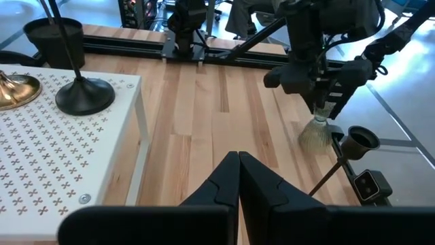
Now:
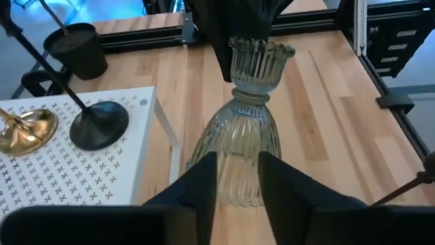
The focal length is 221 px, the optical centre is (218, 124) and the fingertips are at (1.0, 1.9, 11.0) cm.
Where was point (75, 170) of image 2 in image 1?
[56, 129]
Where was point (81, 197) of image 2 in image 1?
[61, 151]
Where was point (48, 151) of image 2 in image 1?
[29, 110]
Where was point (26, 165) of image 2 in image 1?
[2, 119]
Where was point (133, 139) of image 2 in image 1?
[117, 112]
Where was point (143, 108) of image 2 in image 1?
[129, 90]
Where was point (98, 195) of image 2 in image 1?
[79, 150]
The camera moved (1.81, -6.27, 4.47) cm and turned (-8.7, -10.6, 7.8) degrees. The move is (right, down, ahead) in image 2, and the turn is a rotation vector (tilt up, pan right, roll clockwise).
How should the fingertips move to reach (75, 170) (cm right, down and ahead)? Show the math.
Same point in image 1: (56, 129)
Lens distortion: small
With the camera's turn undone = (56, 129) rotated by (8.7, 10.6, -7.8) degrees = (111, 114)
Shift in y = 114 − 170 = -56 px
Pixels from centre = 114 − 124 = -10 px
Depth = (focal length × move down − pixels from centre × move ahead) ÷ shift = (221 × (-6.27) − (-10) × 4.47) ÷ (-56) = (-1385.67 − (-44.7)) ÷ (-56) = -1340.97 ÷ (-56) = 23.9 cm
Right of the camera ≈ -15.8 cm
Down from the camera ≈ 5.0 cm
From the fingertips = (right, down, depth) − fingertips = (-15.8, 5.0, 23.9) − (1.0, 1.9, 11.0) = (-16.8, 3.1, 12.9) cm
Between the fingers? no
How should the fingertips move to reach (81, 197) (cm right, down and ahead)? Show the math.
Same point in image 1: (61, 151)
Lens distortion: small
With the camera's turn undone = (61, 151) rotated by (8.7, 10.6, -7.8) degrees = (120, 132)
Shift in y = 132 − 197 = -65 px
Pixels from centre = 132 − 124 = 8 px
Depth = (focal length × move down − pixels from centre × move ahead) ÷ shift = (221 × (-6.27) − 8 × 4.47) ÷ (-65) = (-1385.67 − 35.76) ÷ (-65) = -1421.43 ÷ (-65) = 21.9 cm
Right of the camera ≈ -13.8 cm
Down from the camera ≈ 7.3 cm
From the fingertips = (right, down, depth) − fingertips = (-13.8, 7.3, 21.9) − (1.0, 1.9, 11.0) = (-14.8, 5.4, 10.9) cm
Between the fingers? no
